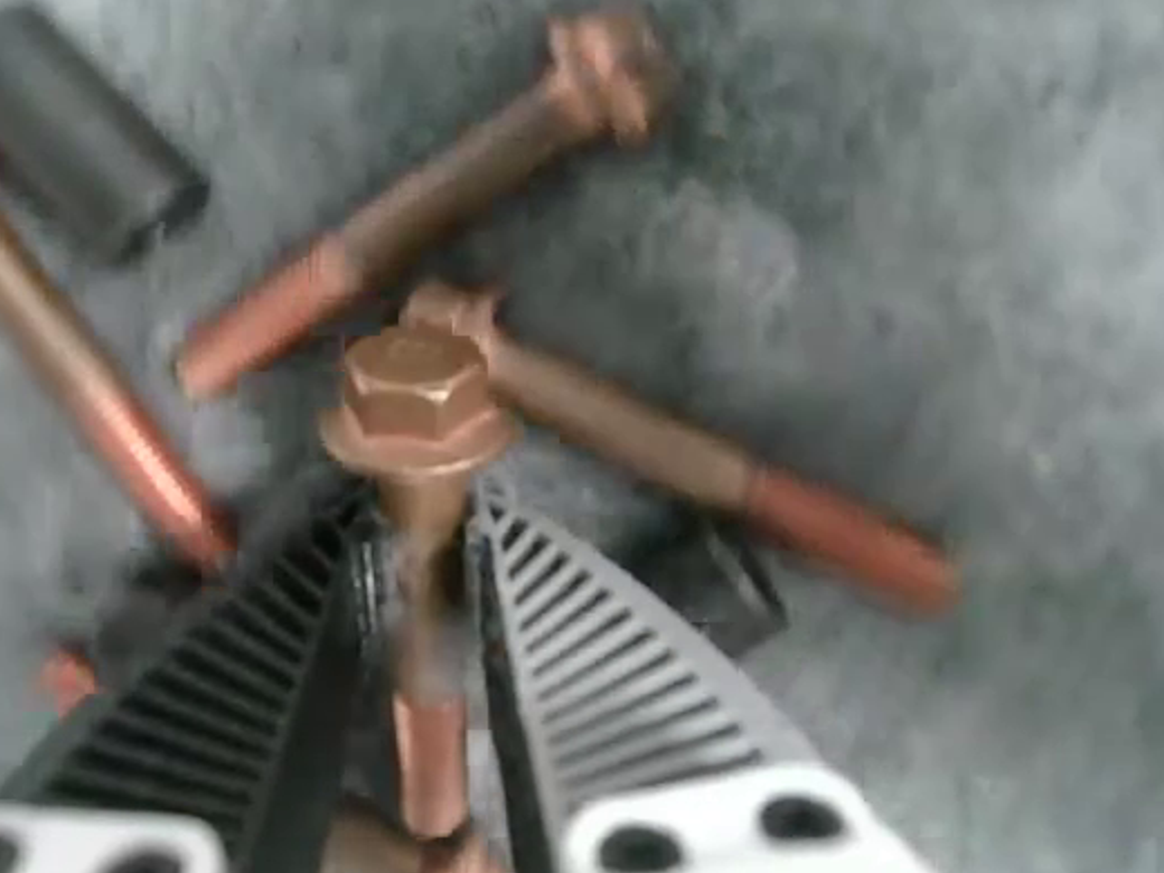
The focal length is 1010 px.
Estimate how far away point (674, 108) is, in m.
0.126
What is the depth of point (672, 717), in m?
0.088
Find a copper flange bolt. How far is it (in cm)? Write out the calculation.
Position in the image: (594, 415)
Opposite edges: (409, 299), (948, 605)
Span in pixels = sqrt((948 - 409)^2 + (605 - 299)^2) = 620 px
Physical span: about 7.8 cm
Depth = focal length * physical span / span in pixels = 1010 * 7.8 / 620 = 12.7 cm
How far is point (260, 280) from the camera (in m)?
0.139
